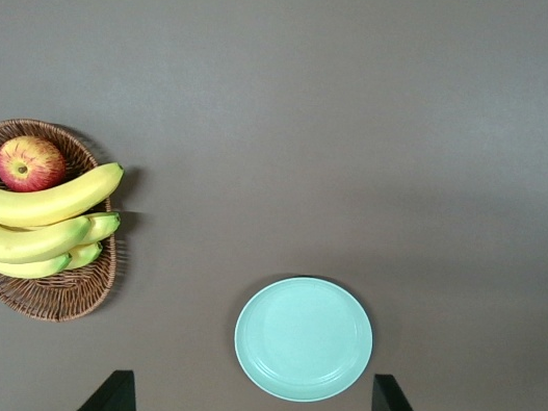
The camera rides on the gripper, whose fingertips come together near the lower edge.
The sideways correction needed to align the end effector with the mint-green plate @ column 303, row 331 is 0.044 meters right.
To be level with the mint-green plate @ column 303, row 331, the gripper must still advance 0.429 meters.
